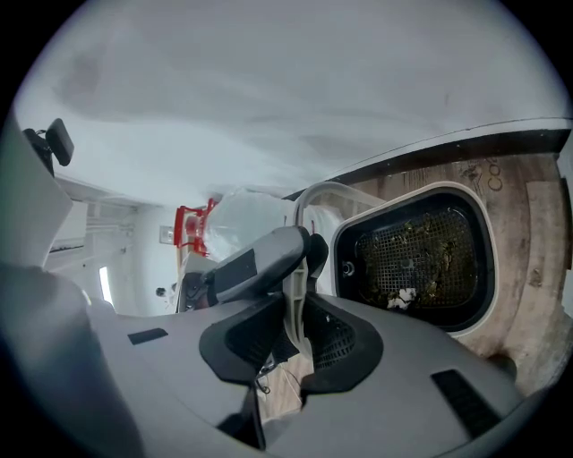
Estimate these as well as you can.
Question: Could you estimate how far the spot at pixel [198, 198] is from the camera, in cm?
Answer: around 115.0 centimetres

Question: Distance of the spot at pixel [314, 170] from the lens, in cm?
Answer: around 42.8 centimetres

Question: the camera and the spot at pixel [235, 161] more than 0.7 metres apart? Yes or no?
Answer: no

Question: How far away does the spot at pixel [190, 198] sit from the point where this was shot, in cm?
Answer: around 119.2 centimetres

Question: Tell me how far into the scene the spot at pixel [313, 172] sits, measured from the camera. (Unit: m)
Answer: around 0.440 metres

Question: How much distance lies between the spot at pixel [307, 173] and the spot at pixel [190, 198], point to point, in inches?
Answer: around 51.8 inches

